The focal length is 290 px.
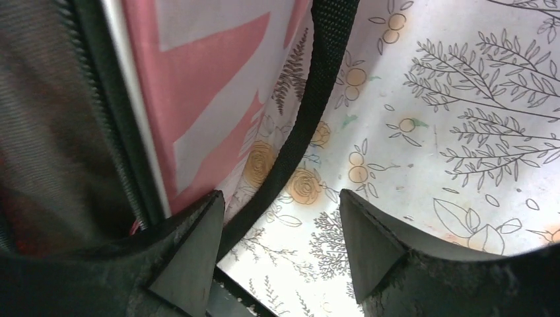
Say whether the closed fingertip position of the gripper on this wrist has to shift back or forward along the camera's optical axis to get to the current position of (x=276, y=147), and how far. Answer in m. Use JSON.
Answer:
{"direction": "forward", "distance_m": 0.069}

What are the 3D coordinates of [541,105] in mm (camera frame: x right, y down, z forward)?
(119, -26, 130)

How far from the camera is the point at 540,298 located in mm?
37

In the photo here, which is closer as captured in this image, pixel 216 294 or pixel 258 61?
pixel 258 61

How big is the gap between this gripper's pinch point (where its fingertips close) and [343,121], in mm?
70

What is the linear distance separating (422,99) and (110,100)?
14.9 cm

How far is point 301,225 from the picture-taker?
21.2 cm

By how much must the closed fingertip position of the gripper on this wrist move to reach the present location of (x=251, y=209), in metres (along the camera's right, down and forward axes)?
(-0.025, 0.021, 0.086)

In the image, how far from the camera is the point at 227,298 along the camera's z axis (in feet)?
0.880

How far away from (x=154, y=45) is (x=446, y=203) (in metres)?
0.158

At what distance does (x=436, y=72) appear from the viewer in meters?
0.152

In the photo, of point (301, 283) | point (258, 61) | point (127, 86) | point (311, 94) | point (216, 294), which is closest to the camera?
point (127, 86)

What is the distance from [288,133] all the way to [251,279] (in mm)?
133

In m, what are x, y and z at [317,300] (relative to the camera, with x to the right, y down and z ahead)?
(0.026, 0.103, 0.211)

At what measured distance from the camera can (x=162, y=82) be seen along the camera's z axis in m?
0.078

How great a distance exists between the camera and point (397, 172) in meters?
0.169

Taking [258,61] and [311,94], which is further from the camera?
[311,94]

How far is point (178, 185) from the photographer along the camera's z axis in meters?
0.109

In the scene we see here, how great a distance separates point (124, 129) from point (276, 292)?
0.196 m

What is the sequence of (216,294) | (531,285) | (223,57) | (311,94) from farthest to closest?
(216,294) > (311,94) > (223,57) > (531,285)

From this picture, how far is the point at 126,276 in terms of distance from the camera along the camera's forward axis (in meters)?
0.059

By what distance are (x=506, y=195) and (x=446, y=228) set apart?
0.033 metres

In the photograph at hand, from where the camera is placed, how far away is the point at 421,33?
6.07 inches

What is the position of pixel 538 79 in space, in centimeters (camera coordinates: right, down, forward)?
(11.7, -3.8, 13.0)

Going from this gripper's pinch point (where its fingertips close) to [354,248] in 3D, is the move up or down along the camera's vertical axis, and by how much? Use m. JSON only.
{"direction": "down", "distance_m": 0.018}

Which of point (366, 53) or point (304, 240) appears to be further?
point (304, 240)

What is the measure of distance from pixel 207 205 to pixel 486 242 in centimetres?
14.3
